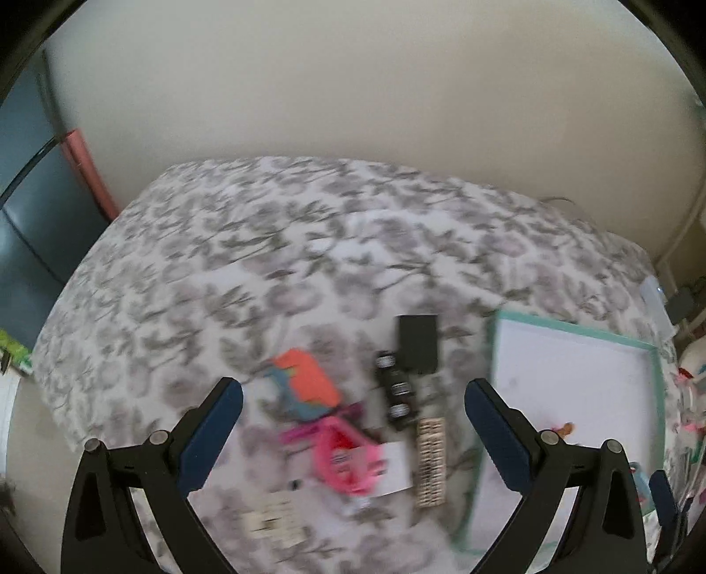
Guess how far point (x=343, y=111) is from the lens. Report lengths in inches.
16.7 in

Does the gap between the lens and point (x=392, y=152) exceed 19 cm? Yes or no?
yes

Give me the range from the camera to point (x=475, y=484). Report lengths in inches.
6.7 in

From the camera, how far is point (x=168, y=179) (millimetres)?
566 mm

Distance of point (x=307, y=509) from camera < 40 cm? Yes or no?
yes

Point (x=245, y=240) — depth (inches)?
14.8 in

